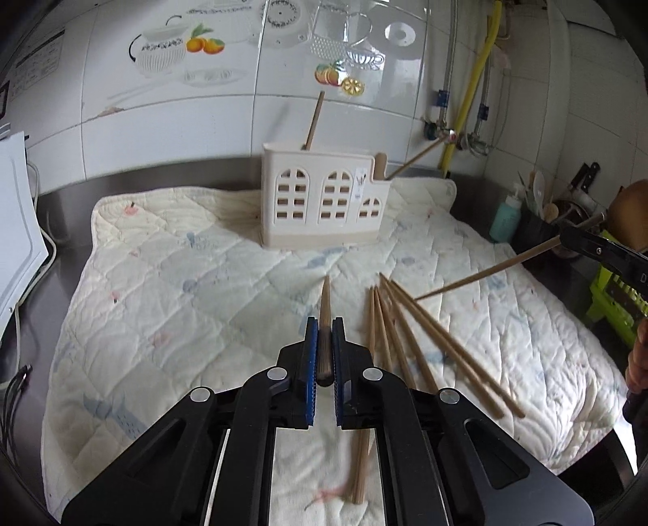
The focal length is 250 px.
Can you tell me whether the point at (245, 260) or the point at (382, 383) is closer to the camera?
the point at (382, 383)
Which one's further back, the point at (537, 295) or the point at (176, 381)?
the point at (537, 295)
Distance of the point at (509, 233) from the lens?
499 mm
